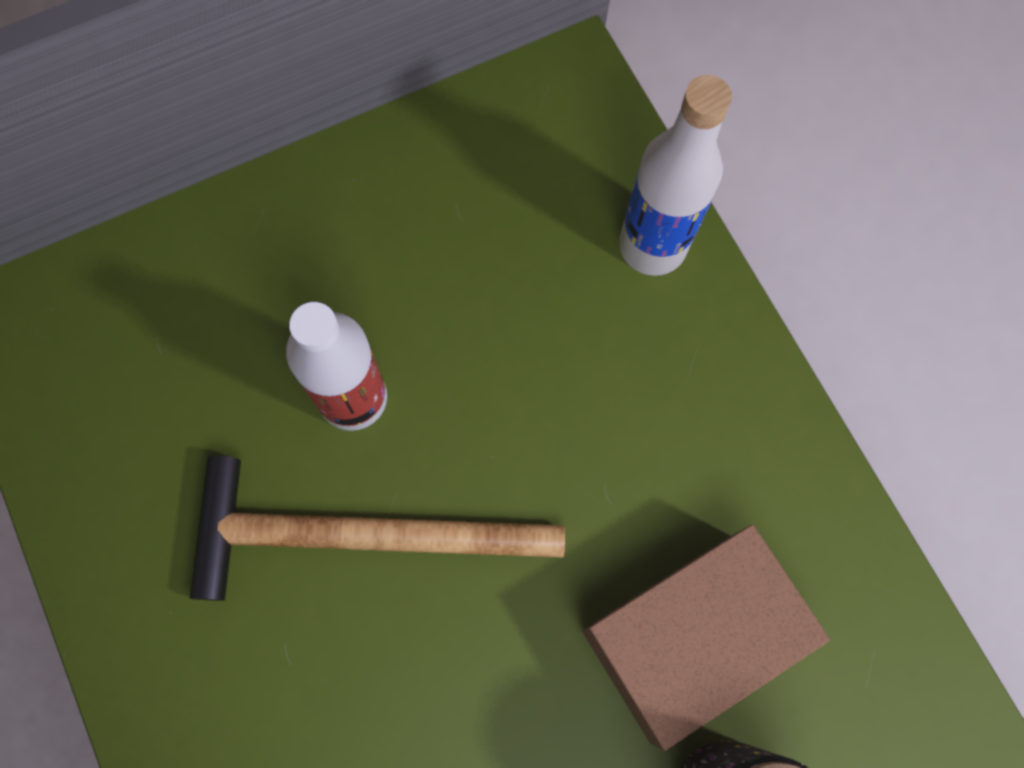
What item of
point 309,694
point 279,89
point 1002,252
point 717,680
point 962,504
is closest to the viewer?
point 717,680

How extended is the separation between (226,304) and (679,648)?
465mm

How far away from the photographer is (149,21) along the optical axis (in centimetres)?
66.4

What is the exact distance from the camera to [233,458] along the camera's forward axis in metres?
0.768

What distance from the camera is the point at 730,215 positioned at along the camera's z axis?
1.528m

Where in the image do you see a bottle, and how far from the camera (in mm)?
(676, 181), 693 mm

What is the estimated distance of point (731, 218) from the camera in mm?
1527

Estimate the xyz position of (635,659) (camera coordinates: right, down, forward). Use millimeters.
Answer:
(87, 195, 685)

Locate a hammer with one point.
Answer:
(339, 533)

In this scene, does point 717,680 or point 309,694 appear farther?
point 309,694

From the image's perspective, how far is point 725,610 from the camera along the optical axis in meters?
0.695

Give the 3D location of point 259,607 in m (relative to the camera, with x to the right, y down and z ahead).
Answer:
(-0.197, 0.175, 0.758)

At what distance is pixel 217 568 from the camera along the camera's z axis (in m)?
0.742

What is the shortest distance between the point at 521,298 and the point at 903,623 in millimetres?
404

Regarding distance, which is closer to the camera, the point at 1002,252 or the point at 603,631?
the point at 603,631

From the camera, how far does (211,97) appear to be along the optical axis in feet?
2.508

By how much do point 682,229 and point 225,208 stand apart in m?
0.398

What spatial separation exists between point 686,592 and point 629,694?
0.082m

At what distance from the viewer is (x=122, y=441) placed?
79.3 cm
